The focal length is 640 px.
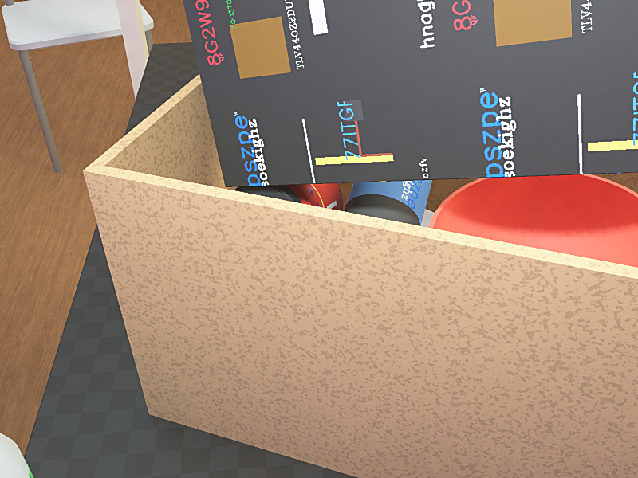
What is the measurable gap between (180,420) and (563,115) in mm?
342

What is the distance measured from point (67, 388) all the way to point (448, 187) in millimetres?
388

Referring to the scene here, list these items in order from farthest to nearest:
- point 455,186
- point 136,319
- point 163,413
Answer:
1. point 455,186
2. point 163,413
3. point 136,319

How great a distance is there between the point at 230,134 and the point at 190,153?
0.037 m

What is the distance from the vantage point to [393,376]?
37.8cm

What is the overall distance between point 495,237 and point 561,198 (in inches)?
2.12

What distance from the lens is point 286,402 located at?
429 mm

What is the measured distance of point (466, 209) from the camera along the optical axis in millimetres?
469

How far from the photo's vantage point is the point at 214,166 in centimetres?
50.2

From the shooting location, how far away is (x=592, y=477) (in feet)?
1.222

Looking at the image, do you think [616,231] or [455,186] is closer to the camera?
[616,231]

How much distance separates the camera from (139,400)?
50.9 centimetres

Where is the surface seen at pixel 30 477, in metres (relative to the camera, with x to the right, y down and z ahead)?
(-0.160, 0.132, 0.357)

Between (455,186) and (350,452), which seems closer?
(350,452)

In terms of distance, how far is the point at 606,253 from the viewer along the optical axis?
452mm

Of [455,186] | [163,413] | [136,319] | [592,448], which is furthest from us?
[455,186]

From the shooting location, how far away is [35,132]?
2.446 meters

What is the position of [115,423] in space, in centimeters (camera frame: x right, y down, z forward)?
(-15.5, 14.1, 49.1)

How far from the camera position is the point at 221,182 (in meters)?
0.520

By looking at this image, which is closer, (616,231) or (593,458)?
(593,458)

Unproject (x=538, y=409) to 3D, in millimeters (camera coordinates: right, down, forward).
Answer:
(121, 94, 355)

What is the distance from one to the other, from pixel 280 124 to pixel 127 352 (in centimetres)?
25.3

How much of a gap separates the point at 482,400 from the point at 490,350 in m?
0.040
